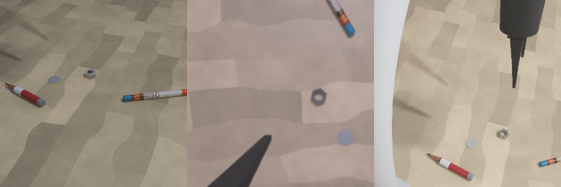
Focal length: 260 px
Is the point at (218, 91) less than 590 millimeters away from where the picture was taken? Yep
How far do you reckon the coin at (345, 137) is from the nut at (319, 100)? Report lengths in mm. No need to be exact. About 65 millimeters
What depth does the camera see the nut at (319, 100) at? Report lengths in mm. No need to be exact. About 352 millimeters
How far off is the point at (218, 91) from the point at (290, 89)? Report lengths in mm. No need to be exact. About 97 millimeters
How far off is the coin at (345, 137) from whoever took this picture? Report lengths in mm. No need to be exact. About 359 millimeters
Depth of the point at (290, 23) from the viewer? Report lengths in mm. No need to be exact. About 353 millimeters
